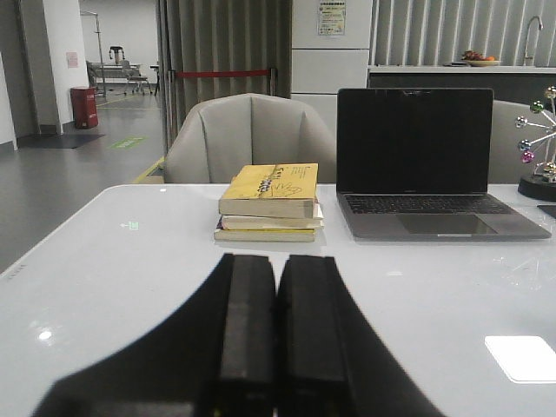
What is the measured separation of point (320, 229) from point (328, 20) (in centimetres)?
201.2

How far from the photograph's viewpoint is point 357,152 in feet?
2.581

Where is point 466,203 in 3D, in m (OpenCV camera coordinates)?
(0.334, 0.023, 0.767)

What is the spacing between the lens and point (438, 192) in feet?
2.675

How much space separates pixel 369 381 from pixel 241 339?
25mm

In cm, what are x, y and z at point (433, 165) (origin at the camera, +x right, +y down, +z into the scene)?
(29.1, -4.8, 80.5)

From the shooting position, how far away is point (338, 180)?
31.37 inches

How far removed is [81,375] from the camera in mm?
65

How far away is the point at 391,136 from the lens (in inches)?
30.96

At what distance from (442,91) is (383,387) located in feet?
2.590

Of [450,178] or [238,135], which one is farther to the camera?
[238,135]

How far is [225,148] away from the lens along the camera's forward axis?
1.056m

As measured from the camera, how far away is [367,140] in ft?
2.571

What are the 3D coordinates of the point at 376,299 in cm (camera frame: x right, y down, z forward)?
(11.2, 12.4, 49.1)

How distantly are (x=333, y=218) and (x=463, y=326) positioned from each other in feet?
1.031

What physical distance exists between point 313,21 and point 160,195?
188.6 centimetres

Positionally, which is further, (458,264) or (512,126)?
(512,126)

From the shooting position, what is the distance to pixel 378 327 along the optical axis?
44.0 cm

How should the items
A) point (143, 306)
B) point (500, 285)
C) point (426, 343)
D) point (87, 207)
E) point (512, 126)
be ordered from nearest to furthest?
point (426, 343)
point (143, 306)
point (500, 285)
point (87, 207)
point (512, 126)

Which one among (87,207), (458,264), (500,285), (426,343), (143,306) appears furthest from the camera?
(87,207)

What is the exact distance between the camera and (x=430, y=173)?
2.650 feet

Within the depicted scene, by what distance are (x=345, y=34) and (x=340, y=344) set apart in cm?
254.3

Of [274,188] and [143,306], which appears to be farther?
[274,188]
